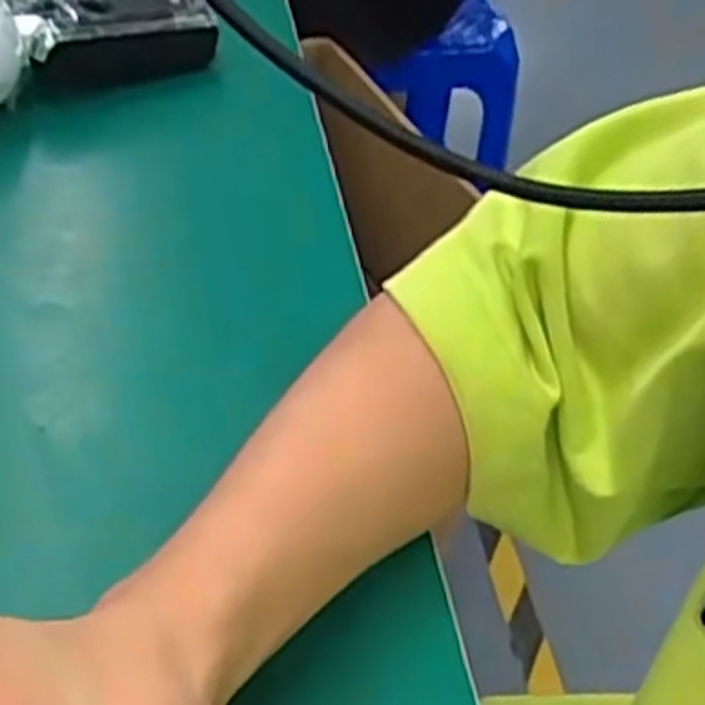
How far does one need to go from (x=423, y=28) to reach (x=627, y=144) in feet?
3.017

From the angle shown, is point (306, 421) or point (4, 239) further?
point (4, 239)

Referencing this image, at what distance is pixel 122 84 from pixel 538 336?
309mm

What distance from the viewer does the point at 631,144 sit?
38.5 cm

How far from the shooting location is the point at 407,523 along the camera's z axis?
34.7 cm

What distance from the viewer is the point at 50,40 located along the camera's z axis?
1.757ft

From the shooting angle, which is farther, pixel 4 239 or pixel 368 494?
pixel 4 239

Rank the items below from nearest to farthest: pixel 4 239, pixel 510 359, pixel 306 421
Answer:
pixel 306 421 → pixel 510 359 → pixel 4 239

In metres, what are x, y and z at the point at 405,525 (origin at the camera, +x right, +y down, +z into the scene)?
(0.018, 0.060, 0.347)

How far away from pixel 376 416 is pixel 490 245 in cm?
9.0

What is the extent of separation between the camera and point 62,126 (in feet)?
1.787

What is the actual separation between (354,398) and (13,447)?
0.474 feet

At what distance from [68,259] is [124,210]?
0.053 meters

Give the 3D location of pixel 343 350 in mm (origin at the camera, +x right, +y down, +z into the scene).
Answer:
(-4, 0, 358)

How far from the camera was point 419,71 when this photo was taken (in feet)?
4.565

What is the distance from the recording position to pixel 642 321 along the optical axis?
1.167 feet

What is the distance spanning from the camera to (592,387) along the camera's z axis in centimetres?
37.6

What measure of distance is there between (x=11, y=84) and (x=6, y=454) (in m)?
0.228

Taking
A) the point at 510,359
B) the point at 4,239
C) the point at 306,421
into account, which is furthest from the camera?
the point at 4,239

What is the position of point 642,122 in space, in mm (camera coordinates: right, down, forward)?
(103, -81, 382)

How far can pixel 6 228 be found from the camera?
480mm

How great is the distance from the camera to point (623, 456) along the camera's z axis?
1.197 feet
